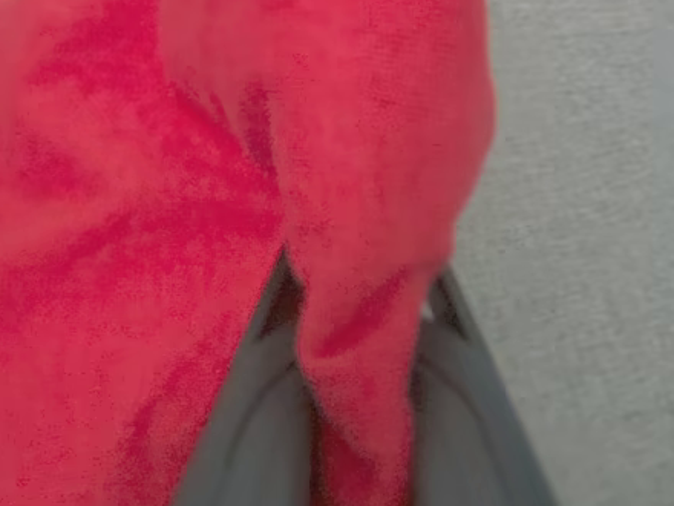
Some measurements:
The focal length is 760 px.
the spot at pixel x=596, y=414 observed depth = 19.5 centimetres.
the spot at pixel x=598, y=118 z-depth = 22.8 centimetres.
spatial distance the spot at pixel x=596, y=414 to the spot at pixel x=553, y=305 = 3.0 centimetres.
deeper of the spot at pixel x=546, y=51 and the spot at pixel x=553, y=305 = The spot at pixel x=546, y=51.
